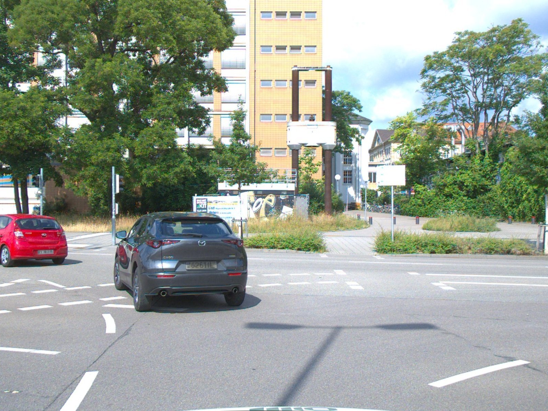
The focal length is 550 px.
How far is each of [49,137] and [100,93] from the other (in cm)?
387

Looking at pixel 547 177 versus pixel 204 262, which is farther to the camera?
pixel 547 177

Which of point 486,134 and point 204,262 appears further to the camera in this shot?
point 486,134

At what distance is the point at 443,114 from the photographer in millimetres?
54302

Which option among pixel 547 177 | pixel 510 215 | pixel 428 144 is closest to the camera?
pixel 547 177

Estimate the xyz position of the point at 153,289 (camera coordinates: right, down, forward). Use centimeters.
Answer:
(-177, 118, 813)

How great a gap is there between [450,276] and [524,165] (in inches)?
364

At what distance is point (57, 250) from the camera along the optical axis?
15.8 metres

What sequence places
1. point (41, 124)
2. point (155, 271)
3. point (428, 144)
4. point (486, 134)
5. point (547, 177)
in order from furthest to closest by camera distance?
point (428, 144)
point (486, 134)
point (41, 124)
point (547, 177)
point (155, 271)

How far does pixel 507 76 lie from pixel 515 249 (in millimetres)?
33385

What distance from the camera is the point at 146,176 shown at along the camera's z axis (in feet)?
115

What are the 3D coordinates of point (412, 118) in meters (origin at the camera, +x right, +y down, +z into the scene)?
(15.23, -9.12, 60.91)

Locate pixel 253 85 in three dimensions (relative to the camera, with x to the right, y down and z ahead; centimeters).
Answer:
(-229, -1267, 6137)

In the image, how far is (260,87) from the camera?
201 feet

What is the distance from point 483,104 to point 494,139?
3.42 meters

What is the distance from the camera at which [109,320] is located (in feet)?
26.0

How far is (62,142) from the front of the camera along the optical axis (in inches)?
1287

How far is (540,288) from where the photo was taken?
1169 cm

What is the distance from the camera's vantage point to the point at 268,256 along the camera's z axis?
20.2 metres

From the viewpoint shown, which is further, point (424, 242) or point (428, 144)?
point (428, 144)

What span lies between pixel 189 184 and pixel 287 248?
2023cm

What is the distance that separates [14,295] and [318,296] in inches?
227

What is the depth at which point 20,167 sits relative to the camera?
1290 inches
